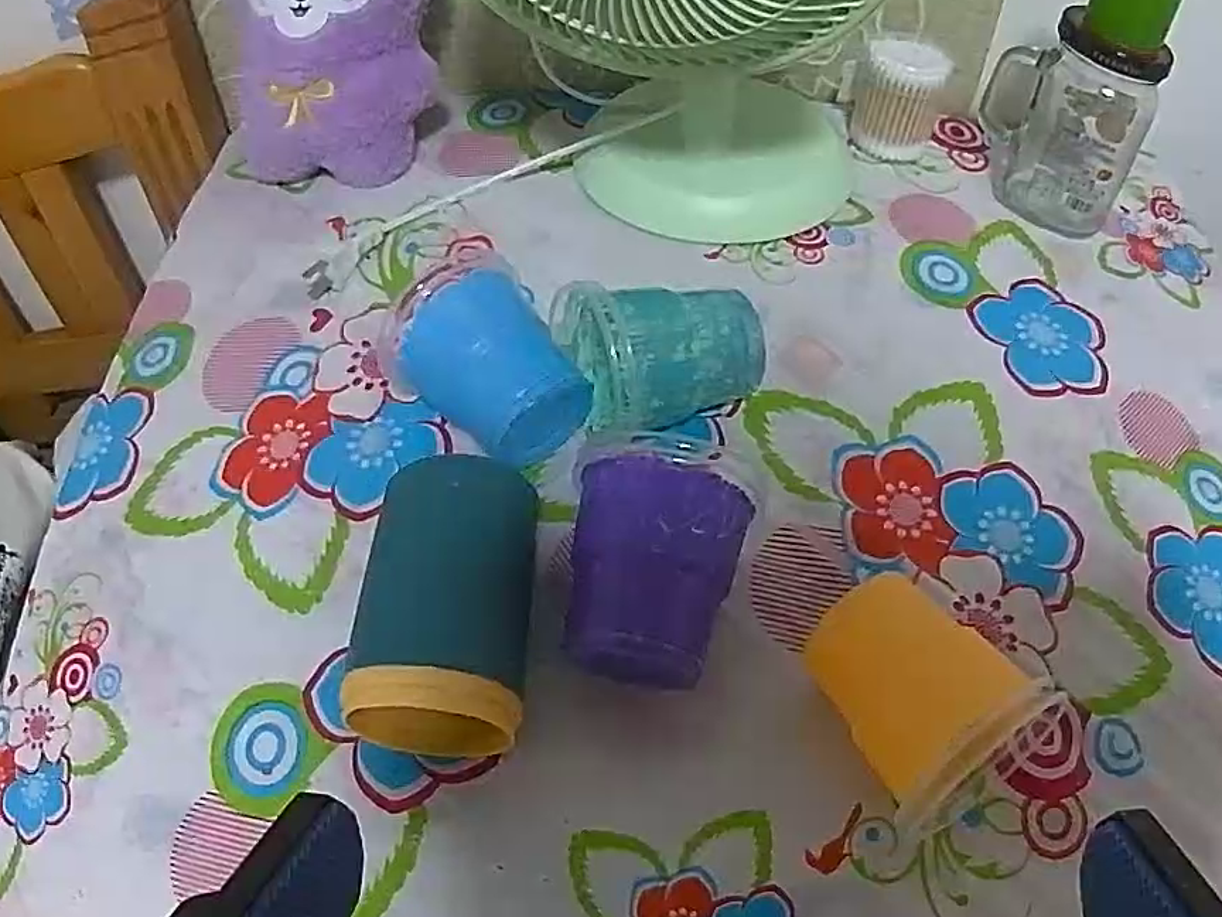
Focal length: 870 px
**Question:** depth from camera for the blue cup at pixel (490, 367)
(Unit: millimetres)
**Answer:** Roughly 350mm.

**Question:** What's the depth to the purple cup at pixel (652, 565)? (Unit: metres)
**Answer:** Roughly 0.305m.

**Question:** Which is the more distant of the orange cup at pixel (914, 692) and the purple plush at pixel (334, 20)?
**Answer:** The purple plush.

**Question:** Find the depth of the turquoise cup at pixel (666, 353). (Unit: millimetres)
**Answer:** Roughly 354mm.

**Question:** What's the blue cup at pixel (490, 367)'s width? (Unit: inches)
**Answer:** Roughly 2.4in.

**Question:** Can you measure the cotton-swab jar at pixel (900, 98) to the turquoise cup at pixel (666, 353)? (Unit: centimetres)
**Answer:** Roughly 28.3cm.

